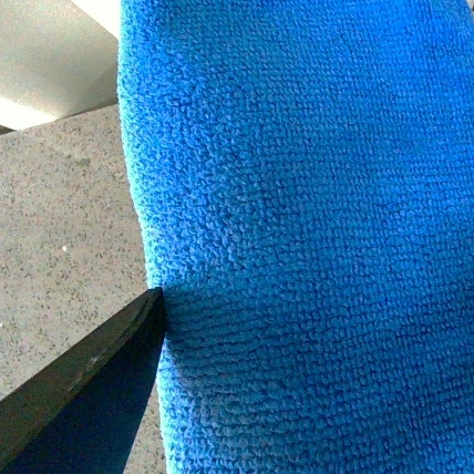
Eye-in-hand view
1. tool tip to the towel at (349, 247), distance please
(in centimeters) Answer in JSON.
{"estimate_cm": 1.5}
